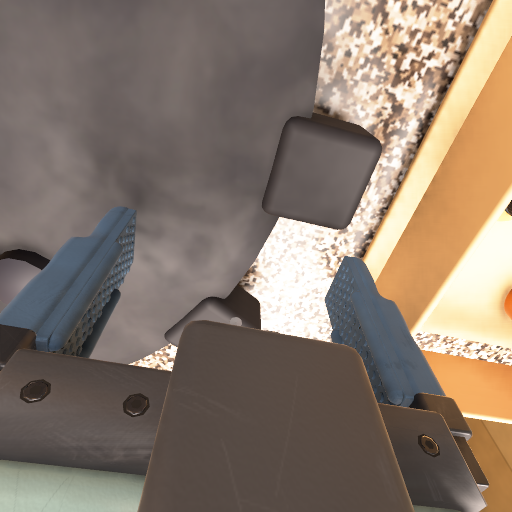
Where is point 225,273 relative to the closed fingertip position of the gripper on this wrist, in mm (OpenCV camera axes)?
(-9, 9, 32)

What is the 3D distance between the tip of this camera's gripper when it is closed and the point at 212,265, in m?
0.032

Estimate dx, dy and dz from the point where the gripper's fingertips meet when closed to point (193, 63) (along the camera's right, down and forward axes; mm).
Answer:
(-17, -77, -25)

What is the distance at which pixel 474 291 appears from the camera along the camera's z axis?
24.4 cm

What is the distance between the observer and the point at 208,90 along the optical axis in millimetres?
138

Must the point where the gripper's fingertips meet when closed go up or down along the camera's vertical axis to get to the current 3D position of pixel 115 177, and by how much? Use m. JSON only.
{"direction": "up", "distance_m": 0.038}

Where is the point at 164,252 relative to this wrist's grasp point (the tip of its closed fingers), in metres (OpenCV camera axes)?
(-0.041, -0.003, 0.022)

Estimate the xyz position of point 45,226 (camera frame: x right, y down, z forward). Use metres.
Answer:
(-0.107, -0.015, 0.171)

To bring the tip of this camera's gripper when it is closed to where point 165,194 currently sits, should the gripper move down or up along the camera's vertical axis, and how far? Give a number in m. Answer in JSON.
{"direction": "up", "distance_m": 0.031}

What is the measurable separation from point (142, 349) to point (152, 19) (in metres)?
0.184

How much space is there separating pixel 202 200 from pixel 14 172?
87mm

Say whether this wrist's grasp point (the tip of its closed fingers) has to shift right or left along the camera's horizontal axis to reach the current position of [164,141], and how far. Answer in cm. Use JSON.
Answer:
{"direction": "left", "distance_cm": 3.2}

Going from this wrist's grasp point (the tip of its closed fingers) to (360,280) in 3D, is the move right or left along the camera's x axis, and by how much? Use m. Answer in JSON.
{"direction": "right", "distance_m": 0.052}

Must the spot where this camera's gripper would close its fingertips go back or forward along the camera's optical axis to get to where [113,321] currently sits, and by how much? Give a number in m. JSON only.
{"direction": "forward", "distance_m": 0.049}

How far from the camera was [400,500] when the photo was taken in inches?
1.54

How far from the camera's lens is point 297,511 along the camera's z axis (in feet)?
0.116

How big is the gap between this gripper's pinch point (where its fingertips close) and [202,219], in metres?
0.030

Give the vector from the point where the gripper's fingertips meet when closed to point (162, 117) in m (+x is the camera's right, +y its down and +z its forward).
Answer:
(-0.032, -0.060, -0.015)

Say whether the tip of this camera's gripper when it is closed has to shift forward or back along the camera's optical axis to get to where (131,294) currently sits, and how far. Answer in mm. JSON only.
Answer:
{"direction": "forward", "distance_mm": 37}
